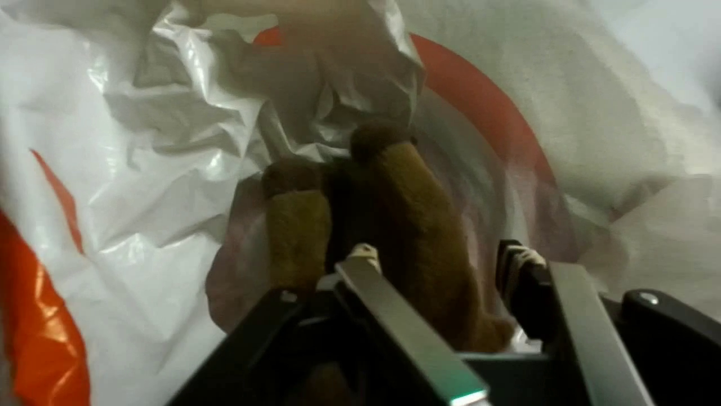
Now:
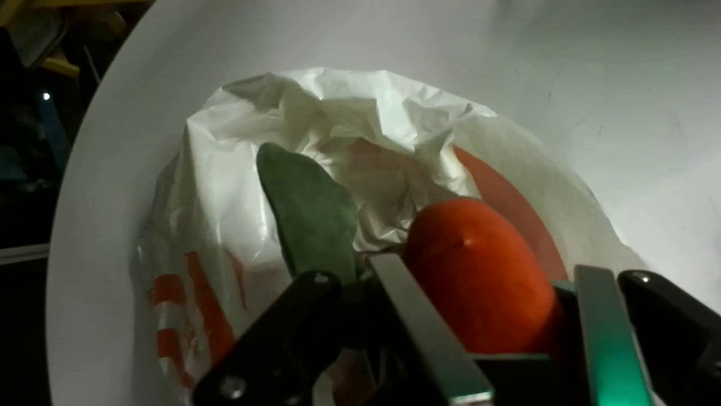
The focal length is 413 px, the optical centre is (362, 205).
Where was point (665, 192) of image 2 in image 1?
[630, 42]
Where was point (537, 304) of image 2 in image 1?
on the gripper
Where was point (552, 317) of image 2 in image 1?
on the gripper
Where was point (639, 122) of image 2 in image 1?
out of view
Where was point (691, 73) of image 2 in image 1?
out of view
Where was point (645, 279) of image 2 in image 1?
on the gripper
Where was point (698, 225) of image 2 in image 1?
[675, 72]
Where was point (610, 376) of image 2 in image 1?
on the gripper
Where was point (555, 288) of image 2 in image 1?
on the gripper
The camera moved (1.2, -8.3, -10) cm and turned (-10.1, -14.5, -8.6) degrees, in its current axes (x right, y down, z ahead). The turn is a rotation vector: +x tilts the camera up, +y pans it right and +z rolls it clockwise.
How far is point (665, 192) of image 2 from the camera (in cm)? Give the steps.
In image 1: (630, 42)
Lens distortion: small
Corrected for the turn = (630, 42) rotated by (10.1, 14.5, 8.6) degrees = (893, -39)
Parallax in y = -39 - 192 = -231 px
Pixels from centre = -39 - 205 = -244 px
Depth = (focal length * move down - pixels from centre * move ahead) / parallax = (413 * (-8.3) - (-244) * (-10)) / (-231) = (-3427.9 - 2440) / (-231) = -5867.9 / (-231) = 25.4 cm
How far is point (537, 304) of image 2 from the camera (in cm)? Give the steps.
In image 1: it moves with the camera, so can't triangulate
Estimated depth ≈ 10.7 cm
